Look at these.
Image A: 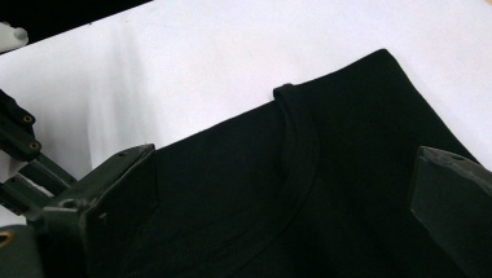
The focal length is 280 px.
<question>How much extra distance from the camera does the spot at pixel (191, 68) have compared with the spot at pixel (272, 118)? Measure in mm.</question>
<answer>47 mm.</answer>
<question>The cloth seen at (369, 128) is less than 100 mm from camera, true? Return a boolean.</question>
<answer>False</answer>
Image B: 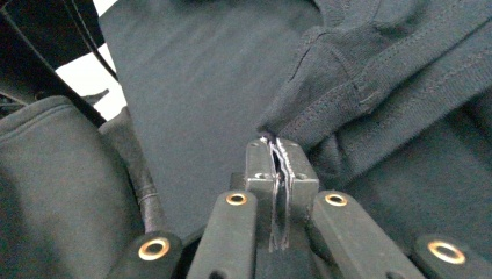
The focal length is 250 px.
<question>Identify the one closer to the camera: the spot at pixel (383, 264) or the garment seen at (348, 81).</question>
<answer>The spot at pixel (383, 264).</answer>
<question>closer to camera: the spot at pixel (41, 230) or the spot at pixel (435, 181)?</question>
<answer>The spot at pixel (435, 181).</answer>
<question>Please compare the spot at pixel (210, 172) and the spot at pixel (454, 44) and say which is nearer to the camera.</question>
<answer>The spot at pixel (454, 44).</answer>
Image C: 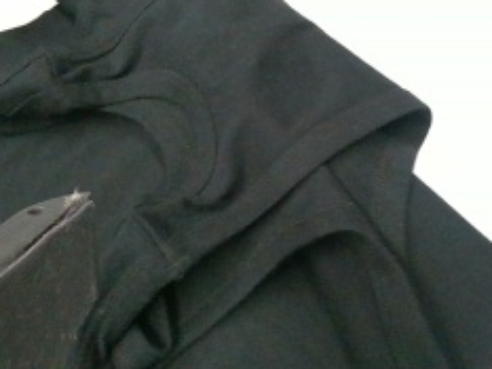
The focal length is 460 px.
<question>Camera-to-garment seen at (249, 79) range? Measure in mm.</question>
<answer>228 mm.</answer>
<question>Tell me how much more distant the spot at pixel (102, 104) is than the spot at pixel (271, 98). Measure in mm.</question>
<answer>55 mm.</answer>
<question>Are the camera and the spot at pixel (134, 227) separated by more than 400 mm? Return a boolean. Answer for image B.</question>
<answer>False</answer>
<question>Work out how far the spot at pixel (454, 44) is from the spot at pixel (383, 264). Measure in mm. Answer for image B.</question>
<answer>106 mm.</answer>
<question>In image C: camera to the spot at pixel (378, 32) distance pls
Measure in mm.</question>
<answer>267 mm.</answer>
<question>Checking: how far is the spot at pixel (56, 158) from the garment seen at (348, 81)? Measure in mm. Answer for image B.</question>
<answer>243 mm.</answer>
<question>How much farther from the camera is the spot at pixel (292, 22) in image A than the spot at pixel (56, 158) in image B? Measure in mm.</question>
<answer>62 mm.</answer>
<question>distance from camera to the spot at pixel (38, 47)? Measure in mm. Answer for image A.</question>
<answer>326 mm.</answer>
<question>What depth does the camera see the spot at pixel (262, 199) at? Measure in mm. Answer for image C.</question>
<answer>207 mm.</answer>
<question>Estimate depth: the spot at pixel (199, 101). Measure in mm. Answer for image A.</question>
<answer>252 mm.</answer>
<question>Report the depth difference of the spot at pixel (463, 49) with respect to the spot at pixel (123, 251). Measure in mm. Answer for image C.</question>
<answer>46 mm.</answer>
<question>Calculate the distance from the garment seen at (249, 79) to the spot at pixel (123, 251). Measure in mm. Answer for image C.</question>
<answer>102 mm.</answer>
